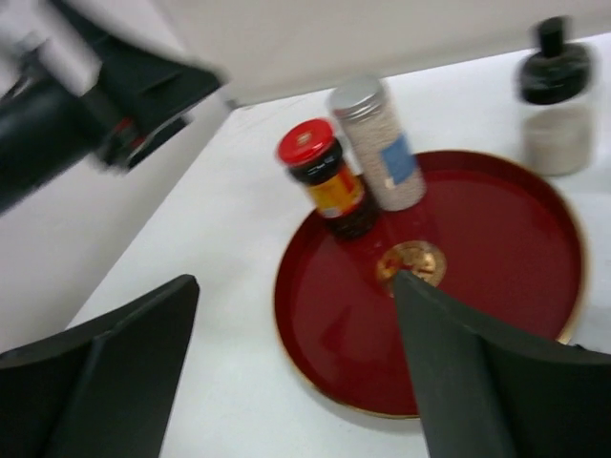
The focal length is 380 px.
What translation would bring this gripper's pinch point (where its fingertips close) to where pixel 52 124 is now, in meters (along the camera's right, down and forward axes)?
(-0.162, -0.090, 0.094)

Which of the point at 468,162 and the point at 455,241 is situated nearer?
the point at 455,241

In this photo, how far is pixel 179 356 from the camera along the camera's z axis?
0.418 feet

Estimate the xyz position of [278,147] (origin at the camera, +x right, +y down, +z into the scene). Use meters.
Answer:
(-0.030, -0.089, 0.392)

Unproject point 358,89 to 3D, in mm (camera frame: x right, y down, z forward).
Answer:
(49, -136, 356)

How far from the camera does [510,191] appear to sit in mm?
383

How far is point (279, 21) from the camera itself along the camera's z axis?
0.69m

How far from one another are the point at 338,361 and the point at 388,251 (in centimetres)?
12.9

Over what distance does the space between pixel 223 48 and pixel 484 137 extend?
0.60m

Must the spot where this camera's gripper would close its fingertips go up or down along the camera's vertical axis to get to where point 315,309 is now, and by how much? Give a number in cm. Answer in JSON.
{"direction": "down", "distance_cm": 6.5}

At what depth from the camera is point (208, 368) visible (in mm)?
434

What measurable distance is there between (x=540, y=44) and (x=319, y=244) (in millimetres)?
295

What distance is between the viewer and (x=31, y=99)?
23.9 cm

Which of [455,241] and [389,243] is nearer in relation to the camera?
[455,241]

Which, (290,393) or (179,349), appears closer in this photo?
(179,349)

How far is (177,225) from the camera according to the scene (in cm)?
68.0

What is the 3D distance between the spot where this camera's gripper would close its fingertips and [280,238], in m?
0.37

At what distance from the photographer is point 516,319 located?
12.00 inches

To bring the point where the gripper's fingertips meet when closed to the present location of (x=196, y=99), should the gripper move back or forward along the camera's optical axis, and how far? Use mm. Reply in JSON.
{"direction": "forward", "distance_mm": 126}

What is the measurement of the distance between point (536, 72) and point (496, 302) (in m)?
0.20

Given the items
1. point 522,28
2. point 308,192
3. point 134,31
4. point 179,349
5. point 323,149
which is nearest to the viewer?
point 179,349

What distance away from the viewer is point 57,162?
0.26 m

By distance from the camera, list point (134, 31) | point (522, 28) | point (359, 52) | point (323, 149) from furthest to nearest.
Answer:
point (134, 31) > point (359, 52) > point (522, 28) > point (323, 149)

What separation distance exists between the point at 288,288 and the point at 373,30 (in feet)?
1.52

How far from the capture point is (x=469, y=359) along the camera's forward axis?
0.08 metres

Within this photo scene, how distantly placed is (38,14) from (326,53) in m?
0.50

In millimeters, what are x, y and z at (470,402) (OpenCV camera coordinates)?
(35, 37, 80)
